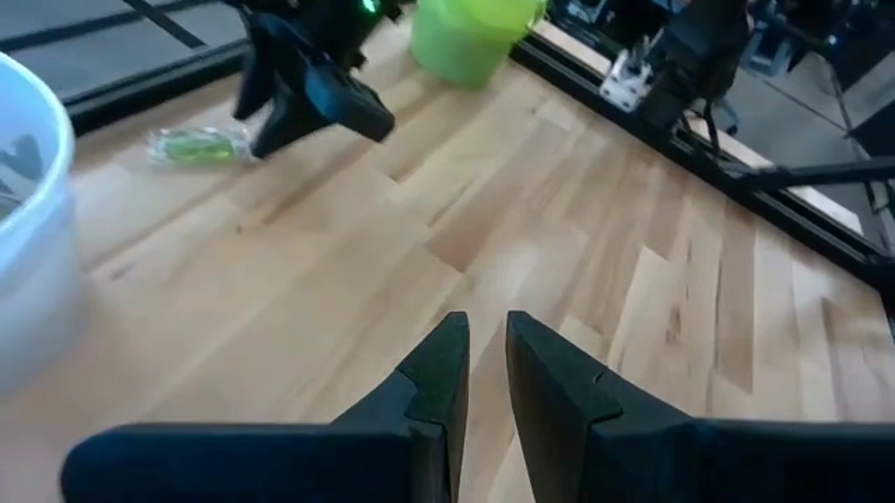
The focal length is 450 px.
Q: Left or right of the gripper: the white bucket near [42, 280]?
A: Left, judging by the image.
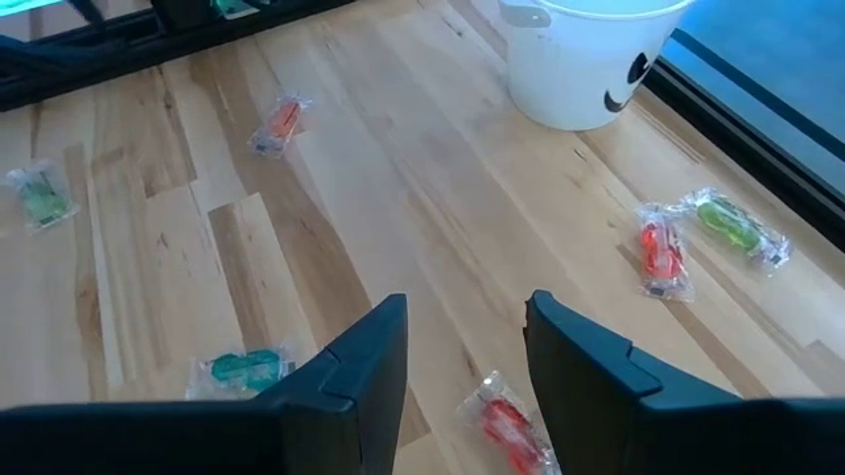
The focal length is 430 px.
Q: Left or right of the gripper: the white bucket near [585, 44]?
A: Right, judging by the image.
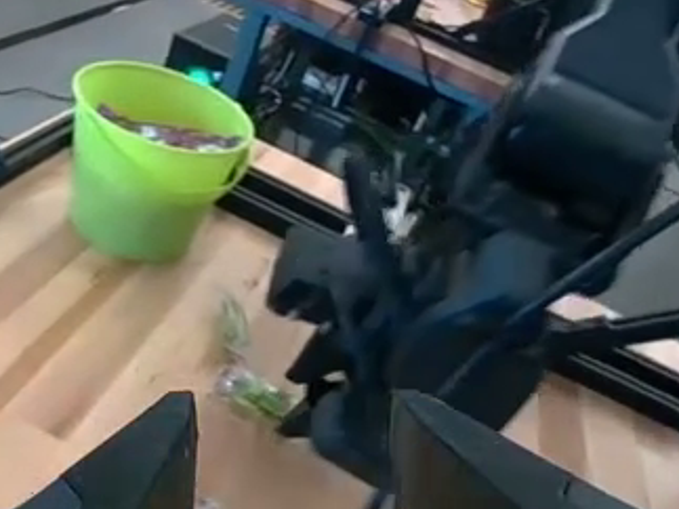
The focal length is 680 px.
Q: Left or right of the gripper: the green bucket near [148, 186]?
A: Left, judging by the image.
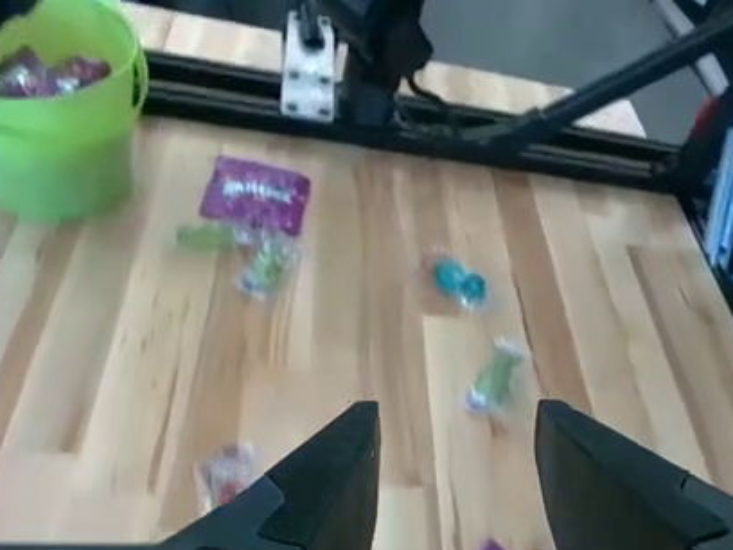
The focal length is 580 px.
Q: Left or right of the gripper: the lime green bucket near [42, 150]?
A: Left, judging by the image.
